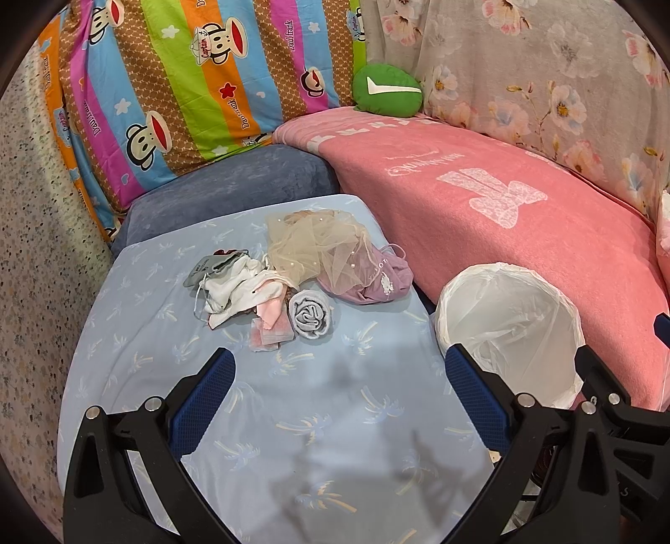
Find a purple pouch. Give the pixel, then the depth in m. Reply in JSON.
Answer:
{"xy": [372, 275], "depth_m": 0.333}

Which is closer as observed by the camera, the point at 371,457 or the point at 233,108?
the point at 371,457

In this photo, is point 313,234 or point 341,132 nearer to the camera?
point 313,234

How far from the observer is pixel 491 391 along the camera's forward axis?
0.072m

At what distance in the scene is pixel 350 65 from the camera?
37.55 inches

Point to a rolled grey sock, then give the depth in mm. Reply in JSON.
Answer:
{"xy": [310, 317], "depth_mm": 292}

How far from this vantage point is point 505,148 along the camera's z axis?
72.1 centimetres

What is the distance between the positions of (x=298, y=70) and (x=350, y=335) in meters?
1.083

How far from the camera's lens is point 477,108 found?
821mm

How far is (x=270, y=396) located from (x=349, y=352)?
109 mm

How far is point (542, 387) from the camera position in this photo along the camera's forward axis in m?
0.301

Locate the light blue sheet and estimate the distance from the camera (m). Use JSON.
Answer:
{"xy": [318, 418], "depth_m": 0.245}

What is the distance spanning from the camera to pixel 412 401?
0.820ft

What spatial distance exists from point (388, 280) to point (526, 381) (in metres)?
0.349

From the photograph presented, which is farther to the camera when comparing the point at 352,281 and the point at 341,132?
the point at 341,132

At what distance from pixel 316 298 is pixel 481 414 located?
237mm

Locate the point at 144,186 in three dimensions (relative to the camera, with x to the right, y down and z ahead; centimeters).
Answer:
(-76.9, -34.0, 74.8)

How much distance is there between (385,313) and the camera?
339 millimetres

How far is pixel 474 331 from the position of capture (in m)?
0.460

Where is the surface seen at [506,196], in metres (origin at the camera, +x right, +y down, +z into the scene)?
(0.373, -0.175, 0.476)
